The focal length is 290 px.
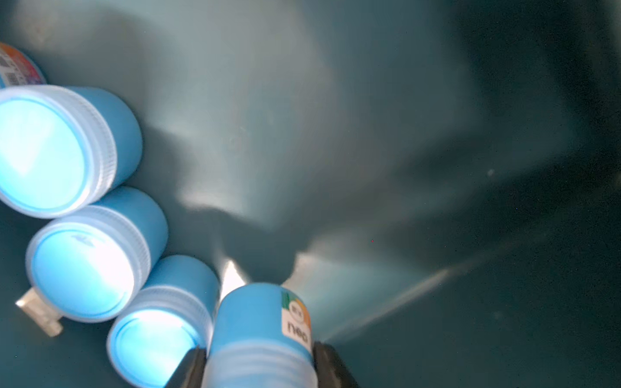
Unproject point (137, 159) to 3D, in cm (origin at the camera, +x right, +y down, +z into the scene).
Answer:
(-6.9, -1.3, 10.7)

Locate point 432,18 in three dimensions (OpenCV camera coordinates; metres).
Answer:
(0.041, -0.056, 0.110)

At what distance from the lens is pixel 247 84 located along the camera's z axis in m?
0.107

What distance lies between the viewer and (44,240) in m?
0.088

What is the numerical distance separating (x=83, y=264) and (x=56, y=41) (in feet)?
0.253

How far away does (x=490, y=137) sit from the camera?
5.09 inches

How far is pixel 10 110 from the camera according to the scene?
0.074m

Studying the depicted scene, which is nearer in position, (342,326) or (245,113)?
(245,113)

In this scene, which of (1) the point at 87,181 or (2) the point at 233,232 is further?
(2) the point at 233,232

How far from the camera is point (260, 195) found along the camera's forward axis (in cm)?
12.3

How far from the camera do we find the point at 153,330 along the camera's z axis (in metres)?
0.104

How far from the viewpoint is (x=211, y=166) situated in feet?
0.380

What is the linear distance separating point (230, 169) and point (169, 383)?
0.239 ft

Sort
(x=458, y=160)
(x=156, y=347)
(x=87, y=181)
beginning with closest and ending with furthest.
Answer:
(x=87, y=181), (x=156, y=347), (x=458, y=160)

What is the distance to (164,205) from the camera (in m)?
0.119

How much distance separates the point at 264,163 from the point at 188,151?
0.031 meters

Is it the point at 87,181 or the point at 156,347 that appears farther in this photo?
the point at 156,347

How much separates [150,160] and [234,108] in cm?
4.1

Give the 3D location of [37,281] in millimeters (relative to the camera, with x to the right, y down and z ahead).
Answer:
(-100, 30, 92)

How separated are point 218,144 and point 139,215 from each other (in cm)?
4.0

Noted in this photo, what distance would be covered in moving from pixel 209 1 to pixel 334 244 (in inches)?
4.04

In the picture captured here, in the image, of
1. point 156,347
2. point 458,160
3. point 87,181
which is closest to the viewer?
point 87,181

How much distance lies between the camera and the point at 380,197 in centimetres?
13.1
